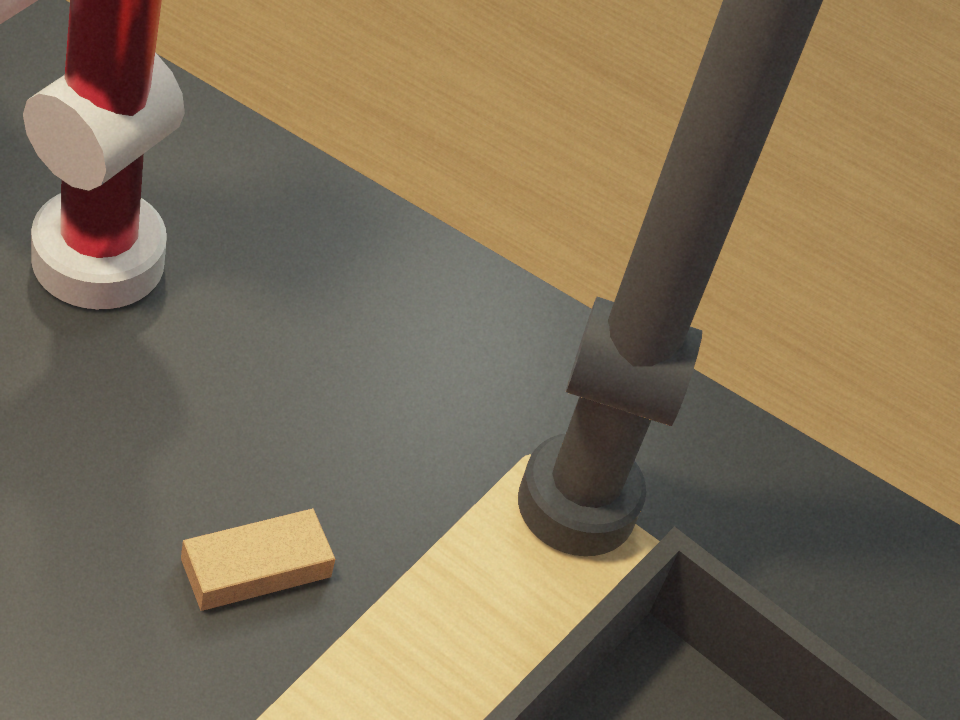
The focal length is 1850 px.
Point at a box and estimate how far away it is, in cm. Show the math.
Location: (257, 559)
Edge pixels: (188, 576), (326, 540)
Size in the image = √((326 - 188)² + (576 - 540)²) = 143 px
Real size ≈ 8.8 cm
Depth = focal length · real size / size in the image = 1850 · 8.8 / 143 = 113.8 cm
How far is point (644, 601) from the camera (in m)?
1.14
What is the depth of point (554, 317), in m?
1.33
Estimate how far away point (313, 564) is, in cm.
113.6
